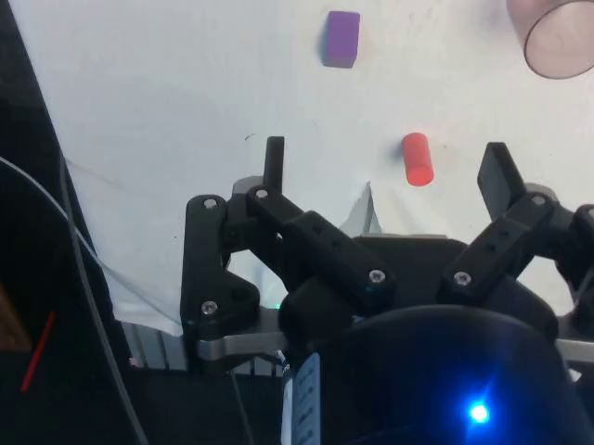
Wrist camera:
**Question:** how far the spot at (388, 30) from the spot at (226, 158)
(Unit: cm)
**Answer:** 23.7 centimeters

**Question:** Report the depth value at the spot at (247, 23). (Unit: cm)
**Answer:** 54.2 centimeters

**Question:** I need to know which is nearer the camera, the spot at (78, 417) or the purple block. Not visible? Then just say 'None'.
**Answer:** The purple block

